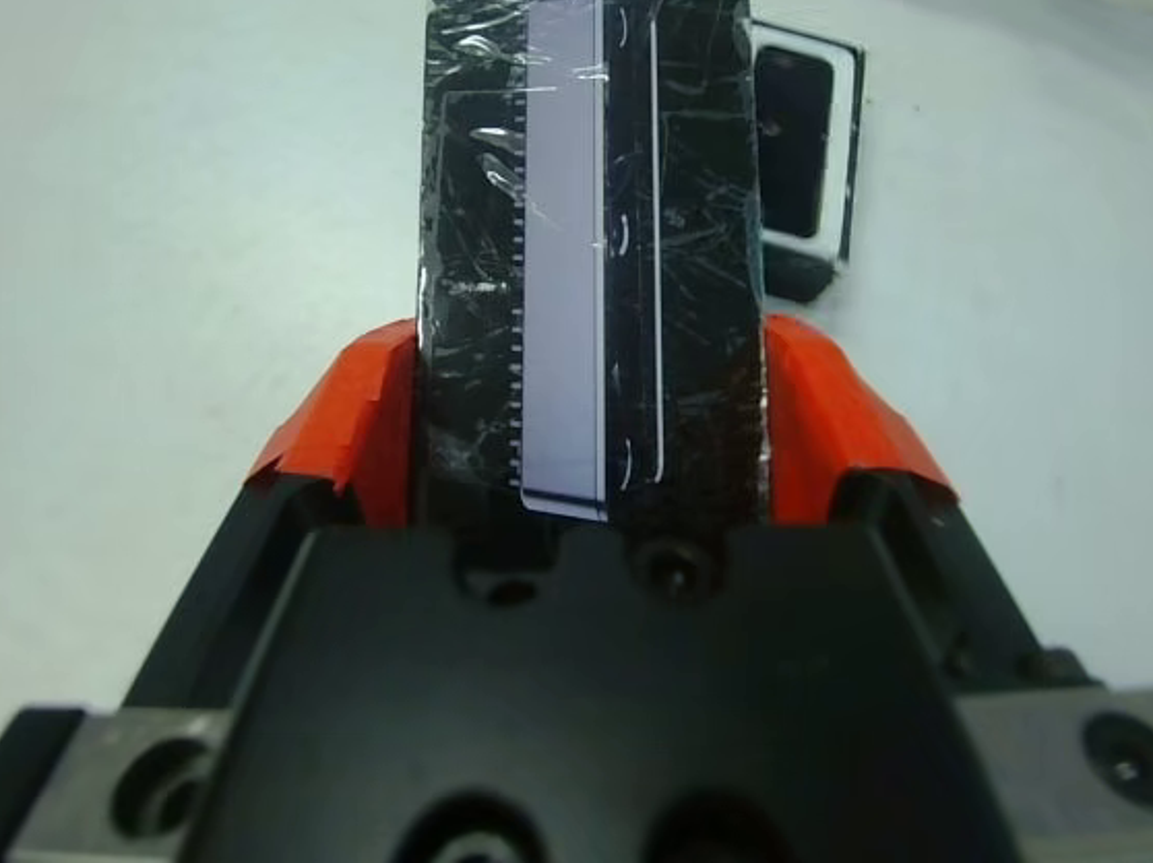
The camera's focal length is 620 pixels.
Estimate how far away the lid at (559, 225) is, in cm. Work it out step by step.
True size ≈ 6.2 cm
Endpoints: (422, 223), (759, 230)
Size in the image = √((759 − 422)² + (230 − 223)²) = 337 px
Distance from the camera = focal length × true size / size in the image = 620 × 6.2 / 337 = 11.4 cm
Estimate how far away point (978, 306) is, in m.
0.21
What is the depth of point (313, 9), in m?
0.26
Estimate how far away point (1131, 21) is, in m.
0.30
